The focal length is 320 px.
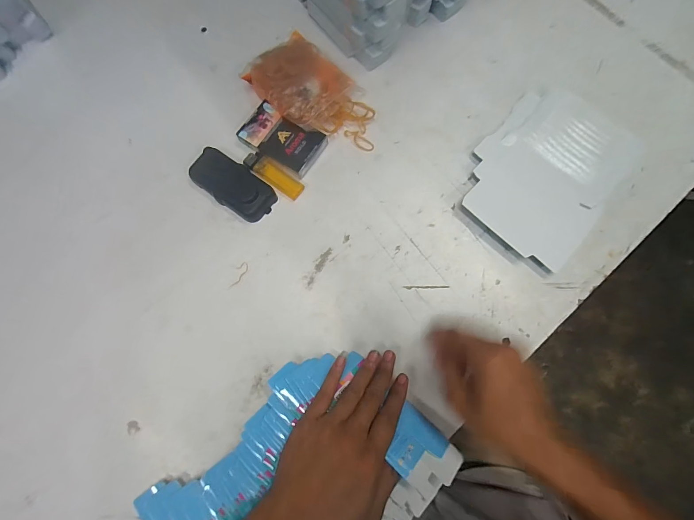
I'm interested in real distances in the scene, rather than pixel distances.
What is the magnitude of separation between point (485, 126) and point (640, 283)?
1085 mm

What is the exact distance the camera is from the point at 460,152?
1.339ft

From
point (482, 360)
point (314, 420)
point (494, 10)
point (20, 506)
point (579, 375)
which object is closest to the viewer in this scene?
point (482, 360)

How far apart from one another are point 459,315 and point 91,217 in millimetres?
468

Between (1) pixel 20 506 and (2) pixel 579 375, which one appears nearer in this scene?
(1) pixel 20 506

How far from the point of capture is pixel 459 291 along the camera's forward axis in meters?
0.372

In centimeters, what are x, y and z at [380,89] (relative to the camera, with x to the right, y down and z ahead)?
(4.5, -22.5, 42.5)

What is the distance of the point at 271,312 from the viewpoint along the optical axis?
0.372 metres

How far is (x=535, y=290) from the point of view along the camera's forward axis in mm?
368

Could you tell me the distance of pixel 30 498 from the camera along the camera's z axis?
1.114ft

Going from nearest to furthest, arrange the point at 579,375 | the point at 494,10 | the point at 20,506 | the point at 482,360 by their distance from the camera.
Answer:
the point at 482,360
the point at 20,506
the point at 494,10
the point at 579,375

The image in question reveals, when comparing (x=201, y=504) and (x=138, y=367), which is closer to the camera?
(x=201, y=504)

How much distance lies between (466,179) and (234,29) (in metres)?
0.386

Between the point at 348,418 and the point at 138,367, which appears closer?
the point at 348,418

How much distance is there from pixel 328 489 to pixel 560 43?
60.1 cm

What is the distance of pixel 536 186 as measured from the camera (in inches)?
15.45

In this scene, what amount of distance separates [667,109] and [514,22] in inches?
8.87

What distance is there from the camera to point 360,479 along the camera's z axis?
0.903ft

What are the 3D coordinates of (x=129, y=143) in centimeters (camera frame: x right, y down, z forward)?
(-27.9, -14.9, 41.3)

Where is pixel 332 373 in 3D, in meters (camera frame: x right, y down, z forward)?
(-0.015, 0.115, 0.325)

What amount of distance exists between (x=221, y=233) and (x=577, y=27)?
549mm

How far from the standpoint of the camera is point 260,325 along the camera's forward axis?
14.52 inches

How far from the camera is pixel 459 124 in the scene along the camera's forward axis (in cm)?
41.8
